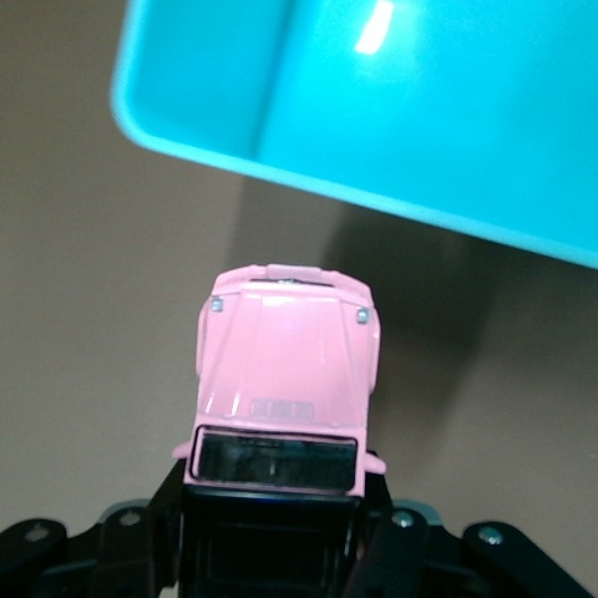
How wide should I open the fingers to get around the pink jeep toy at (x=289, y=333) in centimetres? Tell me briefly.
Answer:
Measured across, the pink jeep toy at (x=289, y=333) comes to 4.5 centimetres.
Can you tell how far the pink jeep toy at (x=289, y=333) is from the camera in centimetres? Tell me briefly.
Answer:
Along the camera's viewing axis, the pink jeep toy at (x=289, y=333) is 12.3 centimetres out.
